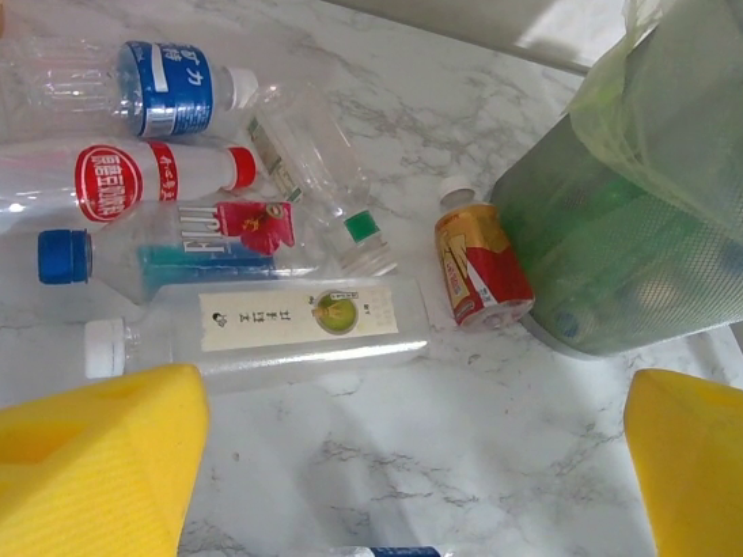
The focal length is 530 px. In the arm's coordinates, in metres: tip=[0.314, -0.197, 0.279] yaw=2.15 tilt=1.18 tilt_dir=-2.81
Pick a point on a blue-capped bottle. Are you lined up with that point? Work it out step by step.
Blue-capped bottle: at (163, 243)
Spot straight below the gripper: (168, 515)
Gap right in the image ≈ -0.045 m
Gap up in the image ≈ 0.132 m
Image right, in the arm's axes = (cos(yaw), sin(yaw)) = (cos(2.15), sin(2.15)) = (-0.547, 0.837)
Image up, in the arm's axes = (-sin(yaw), cos(yaw)) = (-0.837, -0.547)
Move = gap right × image right + gap up × image up = -0.045 × (-0.547, 0.837) + 0.132 × (-0.837, -0.547) = (-0.086, -0.110) m
Goal = tip + move = (0.314, -0.197) + (-0.086, -0.110) = (0.228, -0.307) m
Distance to move = √((-0.086)² + (-0.110)²) = 0.140 m
Lined up (within 0.02 m)? 0.140 ≥ 0.02, so no
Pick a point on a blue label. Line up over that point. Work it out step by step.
Blue label: at (173, 71)
Spot straight below the gripper: (168, 515)
Gap right in the image ≈ -0.073 m
Gap up in the image ≈ 0.251 m
Image right, in the arm's axes = (cos(yaw), sin(yaw)) = (cos(2.15), sin(2.15)) = (-0.547, 0.837)
Image up, in the arm's axes = (-sin(yaw), cos(yaw)) = (-0.837, -0.547)
Move = gap right × image right + gap up × image up = -0.073 × (-0.547, 0.837) + 0.251 × (-0.837, -0.547) = (-0.170, -0.198) m
Goal = tip + move = (0.314, -0.197) + (-0.170, -0.198) = (0.144, -0.395) m
Distance to move = √((-0.170)² + (-0.198)²) = 0.261 m
Lined up already (within 0.02 m)? 0.261 ≥ 0.02, so no
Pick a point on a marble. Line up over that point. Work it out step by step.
Marble: at (486, 442)
Spot straight below the gripper: (168, 515)
Gap right in the image ≈ 0.217 m
Gap up in the image ≈ 0.066 m
Image right, in the arm's axes = (cos(yaw), sin(yaw)) = (cos(2.15), sin(2.15)) = (-0.547, 0.837)
Image up, in the arm's axes = (-sin(yaw), cos(yaw)) = (-0.837, -0.547)
Move = gap right × image right + gap up × image up = 0.217 × (-0.547, 0.837) + 0.066 × (-0.837, -0.547) = (-0.174, 0.146) m
Goal = tip + move = (0.314, -0.197) + (-0.174, 0.146) = (0.140, -0.051) m
Distance to move = √((-0.174)² + 0.146²) = 0.227 m
Lined up already (within 0.02 m)? 0.227 ≥ 0.02, so no
